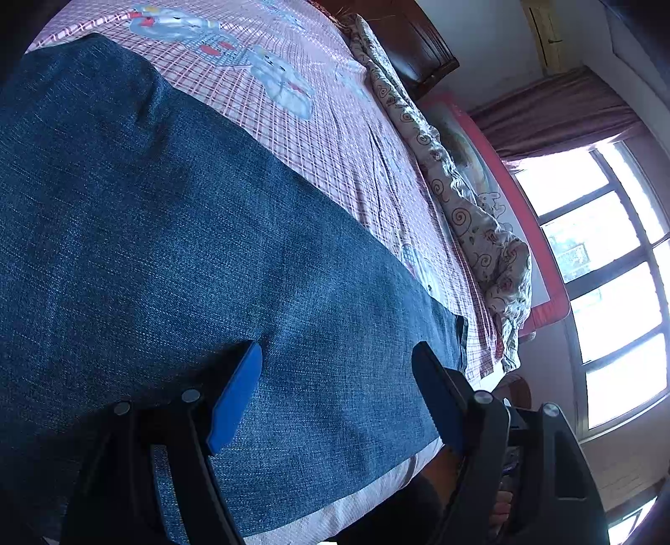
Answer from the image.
Query: Can you tell how far the surface at <354, 458> is from the camera? Measure in inches.
Result: 4.9 inches
Query: distance the surface at <287, 394> and the surface at <354, 458>
Measure in inches.
Result: 2.4 inches
Query: Now determine: the surface at <491, 107> or the surface at <268, 260>, which is farther from the camera?
Result: The surface at <491, 107>
Query: camera to the surface at <522, 174> distance pls
Measure in inches.
Result: 61.6 inches
